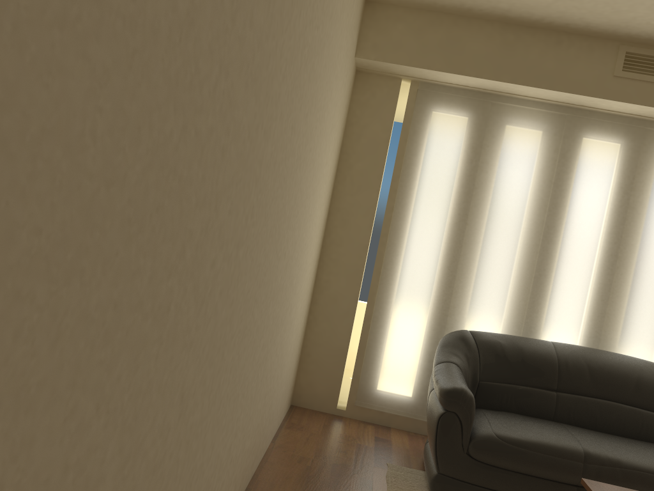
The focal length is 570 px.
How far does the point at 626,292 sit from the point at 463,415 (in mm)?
1769

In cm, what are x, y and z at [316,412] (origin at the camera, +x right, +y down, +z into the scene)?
(-8, 127, 431)

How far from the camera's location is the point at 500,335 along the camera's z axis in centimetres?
395

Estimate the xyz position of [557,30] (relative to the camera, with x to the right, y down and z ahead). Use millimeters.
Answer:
(1560, -1456, 3838)

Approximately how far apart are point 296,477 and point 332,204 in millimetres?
1989

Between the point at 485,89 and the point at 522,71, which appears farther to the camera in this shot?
the point at 485,89

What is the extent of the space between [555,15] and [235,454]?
10.6 feet

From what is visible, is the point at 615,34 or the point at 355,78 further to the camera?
the point at 355,78

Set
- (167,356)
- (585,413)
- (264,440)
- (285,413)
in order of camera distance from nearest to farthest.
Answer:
(167,356) → (264,440) → (585,413) → (285,413)

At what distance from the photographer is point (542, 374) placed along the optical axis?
12.3 feet

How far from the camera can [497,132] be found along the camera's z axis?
417 centimetres

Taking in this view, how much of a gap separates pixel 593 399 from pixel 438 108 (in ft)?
7.48

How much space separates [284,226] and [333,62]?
1046 millimetres

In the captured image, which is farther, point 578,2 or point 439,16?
point 439,16

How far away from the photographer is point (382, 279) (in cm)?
427

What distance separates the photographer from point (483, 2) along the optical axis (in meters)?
3.64

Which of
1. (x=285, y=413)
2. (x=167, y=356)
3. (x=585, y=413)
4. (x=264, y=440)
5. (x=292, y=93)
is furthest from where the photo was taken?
(x=285, y=413)

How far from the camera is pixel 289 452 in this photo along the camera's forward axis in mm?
3457

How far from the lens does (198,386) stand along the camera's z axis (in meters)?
1.62

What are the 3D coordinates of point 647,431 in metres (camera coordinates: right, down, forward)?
(2.07, 1.20, 3.66)

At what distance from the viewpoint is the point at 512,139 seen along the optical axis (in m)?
4.16

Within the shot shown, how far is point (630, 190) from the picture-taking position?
4.09m

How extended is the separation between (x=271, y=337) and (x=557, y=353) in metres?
2.13
